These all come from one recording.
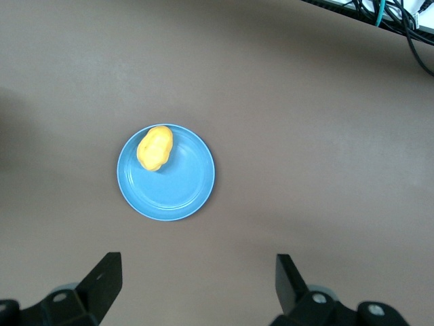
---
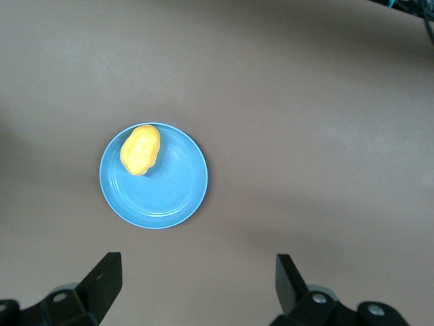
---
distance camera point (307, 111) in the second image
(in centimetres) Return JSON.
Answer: {"estimate_cm": 48.8}
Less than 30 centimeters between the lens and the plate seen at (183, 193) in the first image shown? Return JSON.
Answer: {"estimate": false}
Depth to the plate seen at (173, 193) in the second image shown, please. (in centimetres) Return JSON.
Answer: {"estimate_cm": 49.5}
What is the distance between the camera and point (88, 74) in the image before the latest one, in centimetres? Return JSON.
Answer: {"estimate_cm": 53.4}
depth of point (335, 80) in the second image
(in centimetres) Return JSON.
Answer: {"estimate_cm": 48.2}
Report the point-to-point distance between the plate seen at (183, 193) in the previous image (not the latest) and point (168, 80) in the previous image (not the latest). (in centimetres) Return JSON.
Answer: {"estimate_cm": 23.5}
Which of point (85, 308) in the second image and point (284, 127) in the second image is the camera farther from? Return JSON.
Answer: {"estimate": "point (284, 127) in the second image"}
